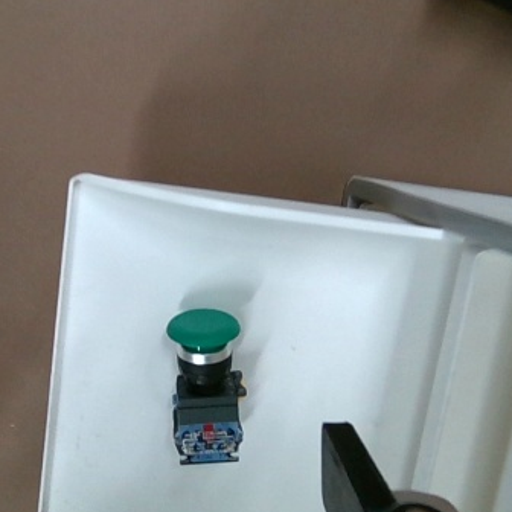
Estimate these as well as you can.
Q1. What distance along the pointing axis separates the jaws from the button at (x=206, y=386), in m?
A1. 0.139

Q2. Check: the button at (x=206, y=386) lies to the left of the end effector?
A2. Nope.

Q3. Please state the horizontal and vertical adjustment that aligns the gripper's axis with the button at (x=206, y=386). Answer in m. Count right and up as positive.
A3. 0.023, -0.043

